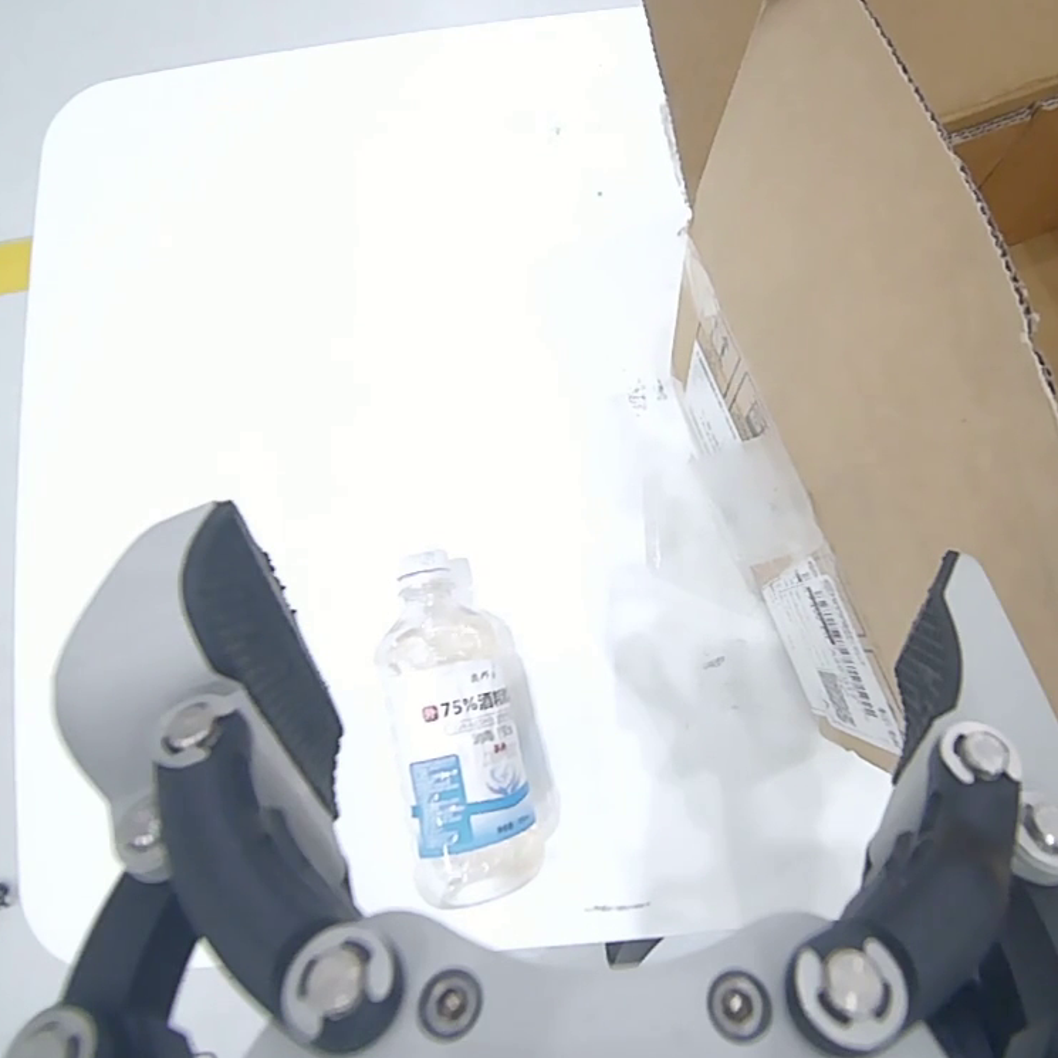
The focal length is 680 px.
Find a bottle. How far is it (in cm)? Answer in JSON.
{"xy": [439, 662], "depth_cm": 34.6}
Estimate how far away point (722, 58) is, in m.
0.242
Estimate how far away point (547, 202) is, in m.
0.446
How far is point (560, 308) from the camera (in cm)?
43.5
